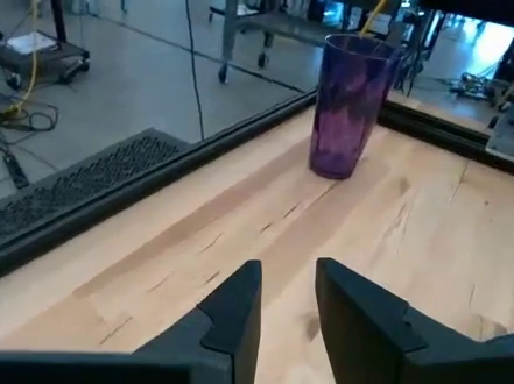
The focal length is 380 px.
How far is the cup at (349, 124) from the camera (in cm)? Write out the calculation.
Actual size ≈ 17.5 cm
Edge pixels: (341, 179), (365, 34)
Size in pixels = √((365 − 341)² + (179 − 34)²) = 147 px
Depth = focal length × actual size / size in pixels = 380 × 17.5 / 147 = 45.2 cm
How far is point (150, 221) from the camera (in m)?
0.383
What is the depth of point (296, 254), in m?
0.372
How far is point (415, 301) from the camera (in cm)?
34.3
